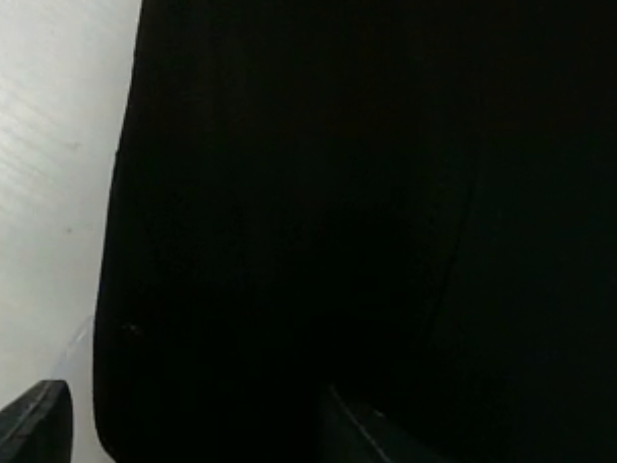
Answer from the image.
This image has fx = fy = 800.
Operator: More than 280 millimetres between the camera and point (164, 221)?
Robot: no
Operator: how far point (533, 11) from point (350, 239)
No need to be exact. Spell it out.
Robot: sixty-two millimetres
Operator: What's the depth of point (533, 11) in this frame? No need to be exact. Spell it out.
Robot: one hundred seventy-three millimetres
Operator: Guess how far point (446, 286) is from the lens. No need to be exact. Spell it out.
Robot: one hundred sixty millimetres
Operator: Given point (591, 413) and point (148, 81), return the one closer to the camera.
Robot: point (148, 81)
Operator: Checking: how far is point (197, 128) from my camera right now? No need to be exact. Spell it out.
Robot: one hundred forty-five millimetres
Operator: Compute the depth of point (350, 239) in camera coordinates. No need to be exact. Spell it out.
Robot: one hundred fifty-six millimetres
